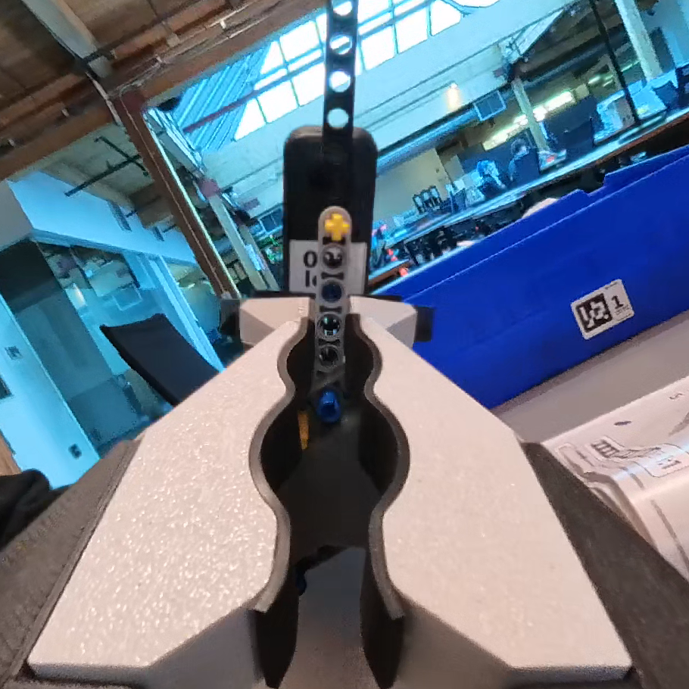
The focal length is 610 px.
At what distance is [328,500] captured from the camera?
146mm

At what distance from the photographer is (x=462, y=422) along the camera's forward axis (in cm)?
9.9

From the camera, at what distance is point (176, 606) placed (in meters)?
0.067

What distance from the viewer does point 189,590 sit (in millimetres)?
69

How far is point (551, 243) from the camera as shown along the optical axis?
438 millimetres

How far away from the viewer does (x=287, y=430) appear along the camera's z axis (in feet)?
0.341

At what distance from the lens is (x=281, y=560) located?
2.88 inches
